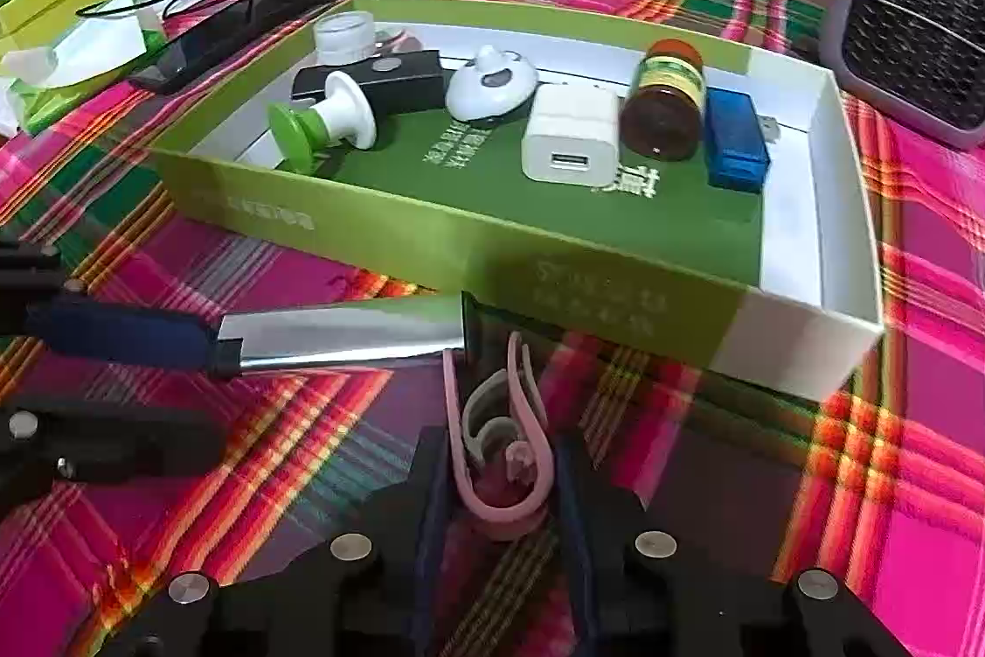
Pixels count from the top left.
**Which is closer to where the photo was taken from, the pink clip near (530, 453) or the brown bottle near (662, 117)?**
pink clip

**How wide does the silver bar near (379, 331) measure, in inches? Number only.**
0.7

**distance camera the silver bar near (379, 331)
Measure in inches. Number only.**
5.5

